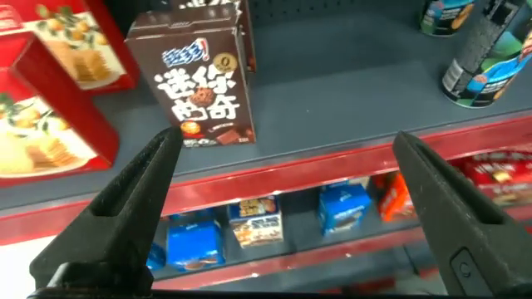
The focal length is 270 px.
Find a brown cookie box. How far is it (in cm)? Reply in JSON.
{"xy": [204, 79], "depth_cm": 24.1}
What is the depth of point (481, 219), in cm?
8.1
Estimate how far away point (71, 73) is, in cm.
35.4
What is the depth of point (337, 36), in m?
0.434
